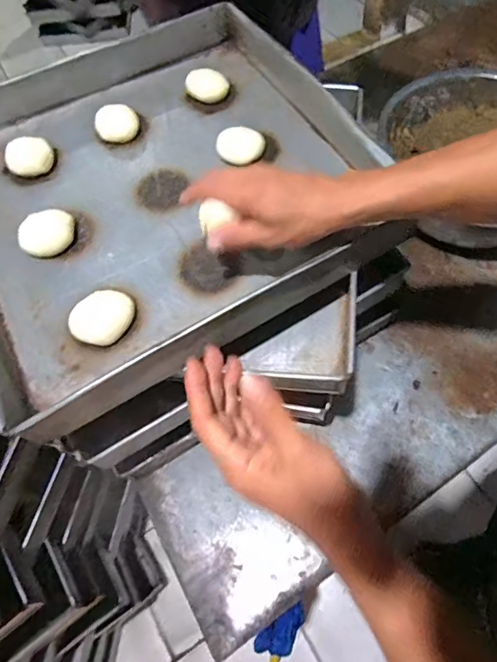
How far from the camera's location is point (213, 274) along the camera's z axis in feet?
1.683

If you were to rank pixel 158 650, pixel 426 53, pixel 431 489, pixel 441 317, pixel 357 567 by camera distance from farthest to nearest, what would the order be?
pixel 158 650, pixel 426 53, pixel 441 317, pixel 431 489, pixel 357 567

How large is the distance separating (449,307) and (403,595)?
52.4 centimetres

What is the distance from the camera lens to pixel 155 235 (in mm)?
552

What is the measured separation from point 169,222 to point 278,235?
0.191 metres

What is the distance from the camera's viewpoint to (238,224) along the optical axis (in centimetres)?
42.7

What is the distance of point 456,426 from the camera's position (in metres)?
0.638

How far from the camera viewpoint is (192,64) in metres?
0.659

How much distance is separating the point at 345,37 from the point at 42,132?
93.80 inches

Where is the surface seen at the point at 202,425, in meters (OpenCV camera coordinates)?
(-0.029, 0.064, 0.332)

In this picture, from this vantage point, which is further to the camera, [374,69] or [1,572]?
[374,69]

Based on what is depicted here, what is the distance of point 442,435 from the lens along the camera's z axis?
2.084ft

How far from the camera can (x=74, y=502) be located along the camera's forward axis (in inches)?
36.20

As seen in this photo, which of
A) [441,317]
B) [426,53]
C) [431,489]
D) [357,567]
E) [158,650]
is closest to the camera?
[357,567]

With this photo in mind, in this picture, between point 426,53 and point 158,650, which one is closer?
point 426,53

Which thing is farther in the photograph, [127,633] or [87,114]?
[127,633]

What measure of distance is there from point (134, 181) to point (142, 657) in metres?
1.151

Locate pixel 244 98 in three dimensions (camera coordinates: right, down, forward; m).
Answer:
(-0.003, -0.334, 0.638)

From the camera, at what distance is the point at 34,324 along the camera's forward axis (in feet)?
1.693

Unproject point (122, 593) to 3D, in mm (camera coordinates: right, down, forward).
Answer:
(-242, 515, 994)

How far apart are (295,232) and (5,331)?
1.054 ft

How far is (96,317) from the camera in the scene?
49.2 cm

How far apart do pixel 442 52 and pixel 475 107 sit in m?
0.299
